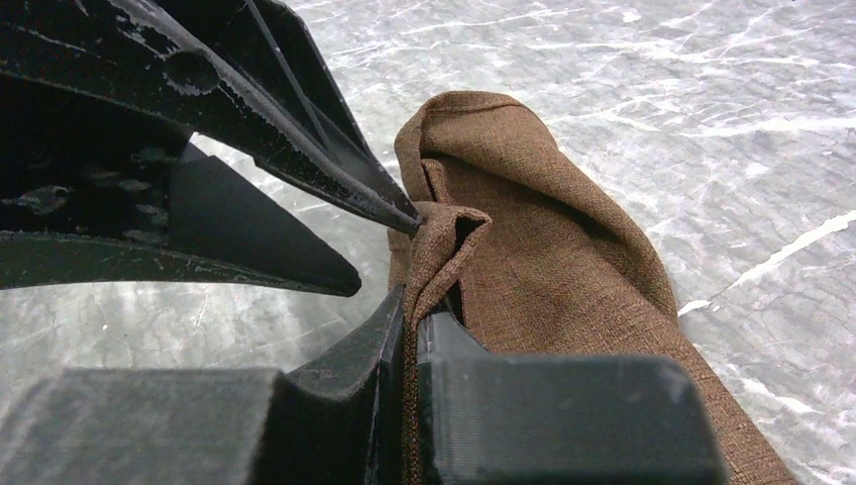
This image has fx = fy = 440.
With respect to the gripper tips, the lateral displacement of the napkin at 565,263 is 54 mm to the right.
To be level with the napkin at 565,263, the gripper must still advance 16 mm.
